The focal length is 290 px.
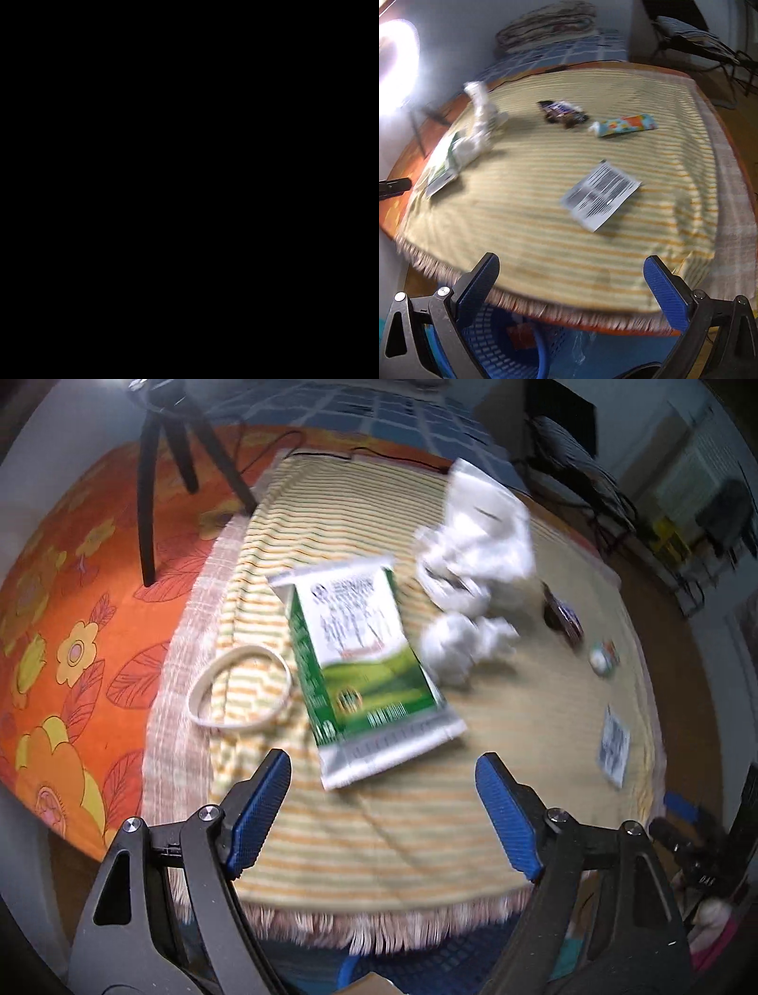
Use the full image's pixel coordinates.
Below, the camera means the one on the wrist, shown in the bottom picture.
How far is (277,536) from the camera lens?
9.14 inches

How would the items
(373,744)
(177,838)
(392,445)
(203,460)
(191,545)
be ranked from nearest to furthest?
(177,838) < (373,744) < (191,545) < (203,460) < (392,445)

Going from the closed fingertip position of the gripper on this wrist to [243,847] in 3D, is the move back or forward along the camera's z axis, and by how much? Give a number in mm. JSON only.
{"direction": "back", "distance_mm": 67}

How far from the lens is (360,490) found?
0.930 feet

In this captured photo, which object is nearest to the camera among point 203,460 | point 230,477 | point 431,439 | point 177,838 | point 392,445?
point 177,838

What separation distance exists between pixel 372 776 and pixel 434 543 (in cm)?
18.9

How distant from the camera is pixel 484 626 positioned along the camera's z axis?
0.21 meters

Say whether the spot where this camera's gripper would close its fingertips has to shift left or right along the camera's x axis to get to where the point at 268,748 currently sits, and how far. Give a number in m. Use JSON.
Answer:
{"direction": "left", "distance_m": 0.068}

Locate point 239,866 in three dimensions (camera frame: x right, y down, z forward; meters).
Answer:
(-0.037, 0.049, 0.058)

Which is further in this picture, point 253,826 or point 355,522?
point 355,522

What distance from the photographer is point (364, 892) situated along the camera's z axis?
15.2 cm

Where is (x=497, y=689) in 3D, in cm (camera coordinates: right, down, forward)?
(9.9, 1.0, 23.1)

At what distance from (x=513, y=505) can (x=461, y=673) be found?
13.5 cm

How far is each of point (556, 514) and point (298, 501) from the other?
1641 mm

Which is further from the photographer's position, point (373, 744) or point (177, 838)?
point (373, 744)

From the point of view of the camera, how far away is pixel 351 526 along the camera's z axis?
25.6cm

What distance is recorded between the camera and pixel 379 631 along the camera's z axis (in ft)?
0.61

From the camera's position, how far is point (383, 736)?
0.17 m

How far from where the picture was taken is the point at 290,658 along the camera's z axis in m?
0.19

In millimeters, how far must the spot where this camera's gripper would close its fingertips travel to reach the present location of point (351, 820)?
68

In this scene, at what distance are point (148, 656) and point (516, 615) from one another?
13.34 inches

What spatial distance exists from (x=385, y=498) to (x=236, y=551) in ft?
0.58

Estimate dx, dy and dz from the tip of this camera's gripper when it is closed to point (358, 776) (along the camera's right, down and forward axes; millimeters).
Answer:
(-12, 22, 33)

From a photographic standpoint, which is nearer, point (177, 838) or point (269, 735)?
point (177, 838)

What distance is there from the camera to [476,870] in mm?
173

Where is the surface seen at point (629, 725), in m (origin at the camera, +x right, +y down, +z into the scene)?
(0.331, 0.062, 0.279)

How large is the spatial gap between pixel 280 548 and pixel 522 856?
0.26 m
